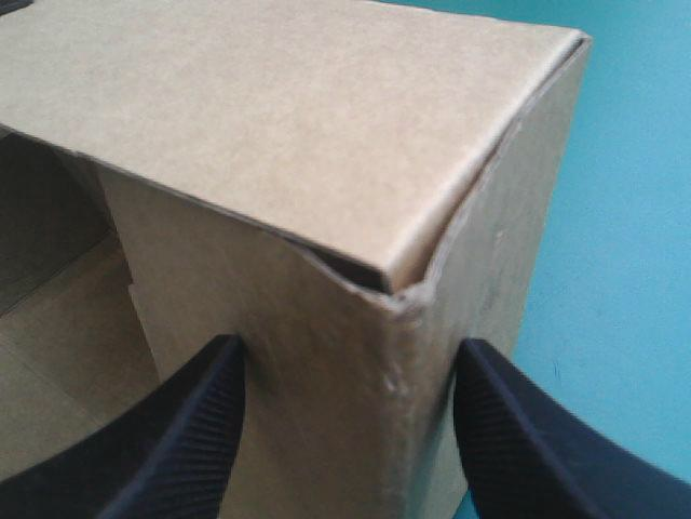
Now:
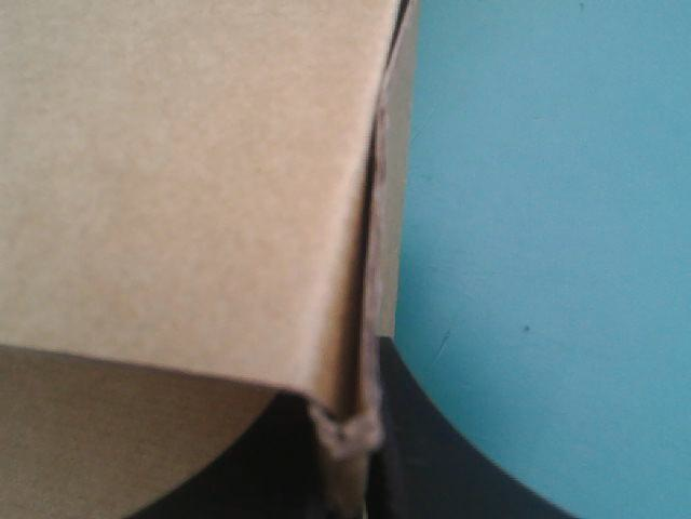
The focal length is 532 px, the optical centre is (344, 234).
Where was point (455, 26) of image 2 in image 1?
[627, 164]
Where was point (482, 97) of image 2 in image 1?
[654, 231]
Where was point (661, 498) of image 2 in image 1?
out of view
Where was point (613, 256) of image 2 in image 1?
out of view
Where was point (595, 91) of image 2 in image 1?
out of view
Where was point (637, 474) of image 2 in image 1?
out of view
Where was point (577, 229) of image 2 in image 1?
out of view
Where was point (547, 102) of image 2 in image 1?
out of view
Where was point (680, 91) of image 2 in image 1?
out of view
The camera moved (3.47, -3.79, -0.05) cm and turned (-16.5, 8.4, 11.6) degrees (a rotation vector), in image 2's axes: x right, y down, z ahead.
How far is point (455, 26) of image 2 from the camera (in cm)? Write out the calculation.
In image 1: (627, 164)
Lens distortion: small
Without the rotation = (627, 164) rotated by (16.5, -8.4, -11.6) degrees = (520, -43)
Shift in y = -43 - 26 = -69 px
Pixels from centre = -43 - 234 = -277 px
Depth = (focal length * move down - pixels from centre * move ahead) / shift = (532 * (-3.79) - (-277) * (-0.05)) / (-69) = (-2016.28 - 13.85) / (-69) = -2030.13 / (-69) = 29.4 cm
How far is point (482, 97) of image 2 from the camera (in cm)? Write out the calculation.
In image 1: (654, 231)
Lens distortion: small
Without the rotation = (654, 231) rotated by (16.5, -8.4, -11.6) degrees = (550, 25)
Shift in y = 25 - 97 = -72 px
Pixels from centre = 25 - 234 = -209 px
Depth = (focal length * move down - pixels from centre * move ahead) / shift = (532 * (-3.79) - (-209) * (-0.05)) / (-72) = (-2016.28 - 10.45) / (-72) = -2026.73 / (-72) = 28.1 cm
